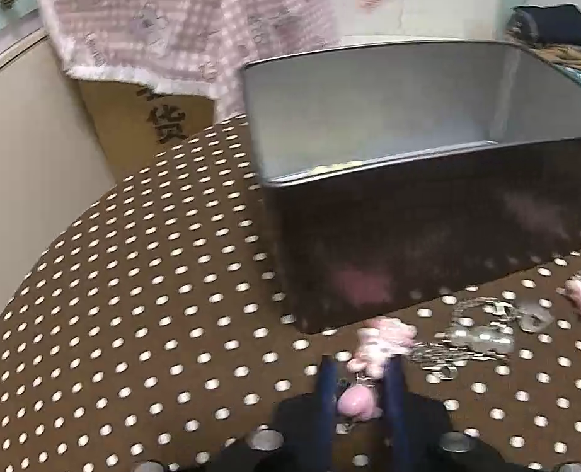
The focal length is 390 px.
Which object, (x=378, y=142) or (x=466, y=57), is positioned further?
(x=378, y=142)

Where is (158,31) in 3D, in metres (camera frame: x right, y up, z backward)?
(-0.278, 0.404, -0.672)

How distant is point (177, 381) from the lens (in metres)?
0.13

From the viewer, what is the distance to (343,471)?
0.340 ft

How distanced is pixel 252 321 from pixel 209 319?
0.02 meters

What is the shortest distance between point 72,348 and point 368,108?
178 mm

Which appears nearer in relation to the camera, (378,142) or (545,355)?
(545,355)

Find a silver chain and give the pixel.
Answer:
(478, 334)

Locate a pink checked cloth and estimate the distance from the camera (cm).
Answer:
[184,17], 63.5 cm

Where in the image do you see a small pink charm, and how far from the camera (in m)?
[359,403], 0.109 m

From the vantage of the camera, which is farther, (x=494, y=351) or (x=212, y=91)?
(x=212, y=91)

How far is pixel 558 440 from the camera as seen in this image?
93 millimetres

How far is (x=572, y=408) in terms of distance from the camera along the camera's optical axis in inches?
3.92

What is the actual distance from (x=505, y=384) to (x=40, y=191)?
2.966 ft

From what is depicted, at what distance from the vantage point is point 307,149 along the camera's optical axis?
19.3cm

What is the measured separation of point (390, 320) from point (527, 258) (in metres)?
0.06

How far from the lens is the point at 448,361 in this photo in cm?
12.2

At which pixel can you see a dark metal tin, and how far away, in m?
(425, 239), 0.116 m

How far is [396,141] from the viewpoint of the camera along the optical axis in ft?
0.66

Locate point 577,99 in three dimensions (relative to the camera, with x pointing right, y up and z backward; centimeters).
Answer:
(12.2, 6.5, -13.0)

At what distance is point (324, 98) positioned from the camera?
0.17 meters
